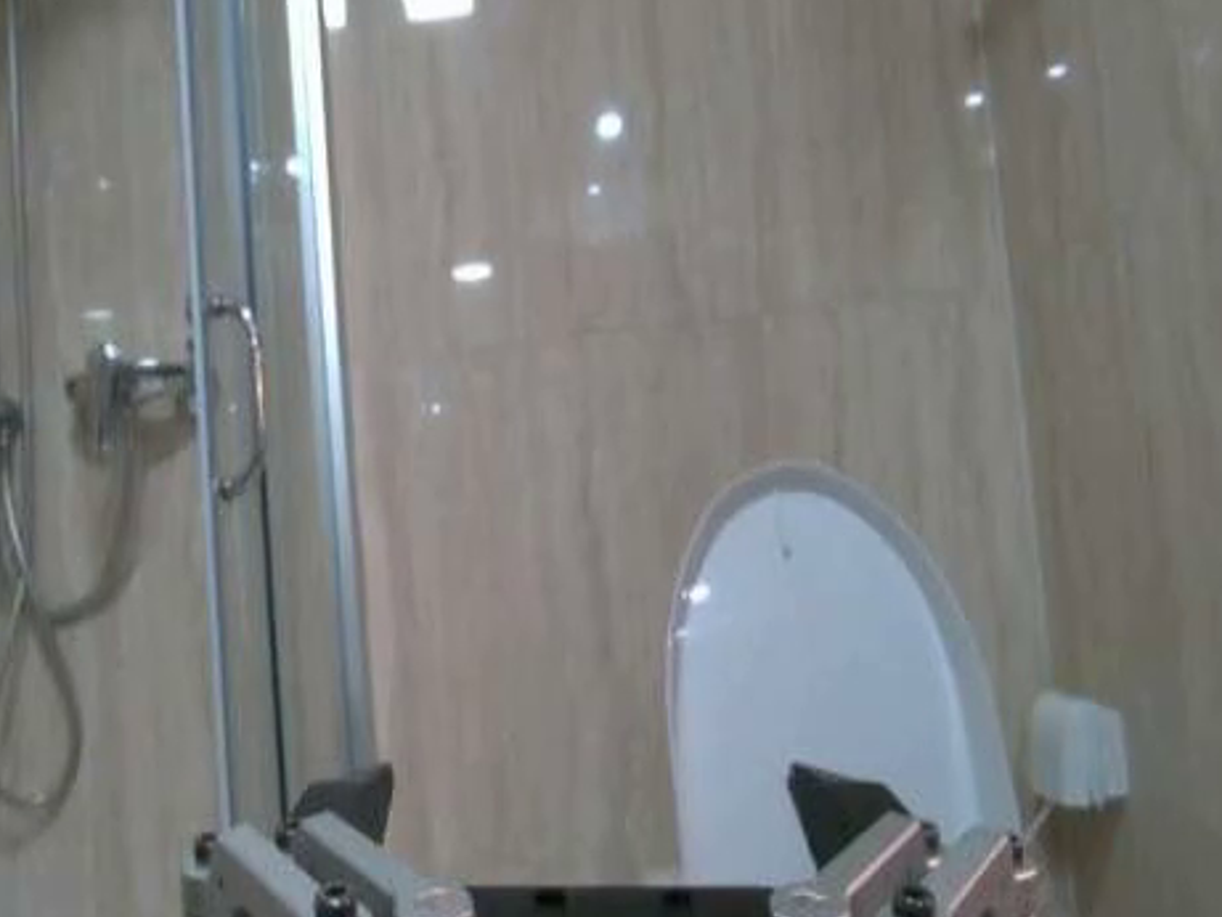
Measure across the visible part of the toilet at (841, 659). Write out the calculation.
Actual size: about 37.4 cm
Edges: (665, 699), (968, 632)
Size in pixels = sqrt((968 - 665)^2 + (699 - 632)^2) = 310 px
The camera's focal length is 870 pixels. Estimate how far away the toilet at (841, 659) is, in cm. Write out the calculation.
Distance = focal length * actual size / size in pixels = 870 * 37.4 / 310 = 105.0 cm
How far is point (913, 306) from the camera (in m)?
1.374
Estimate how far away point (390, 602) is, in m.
1.292
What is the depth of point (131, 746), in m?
1.242
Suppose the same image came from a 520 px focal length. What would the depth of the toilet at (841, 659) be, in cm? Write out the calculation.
Distance = focal length * actual size / size in pixels = 520 * 37.4 / 310 = 62.7 cm
